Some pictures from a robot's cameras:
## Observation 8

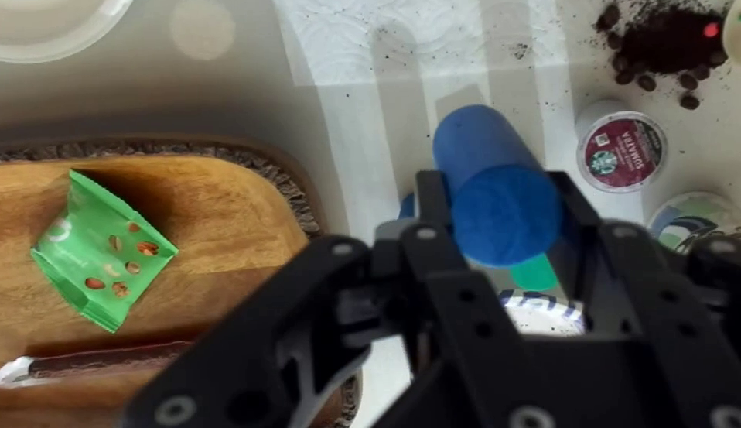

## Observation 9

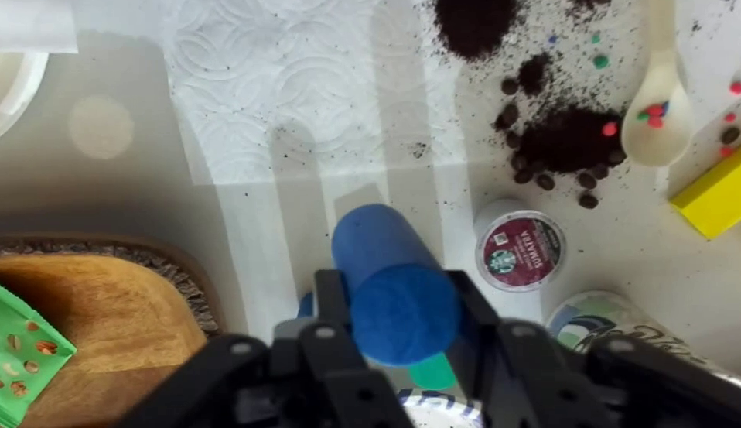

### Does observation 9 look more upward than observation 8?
yes

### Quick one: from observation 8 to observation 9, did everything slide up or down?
down

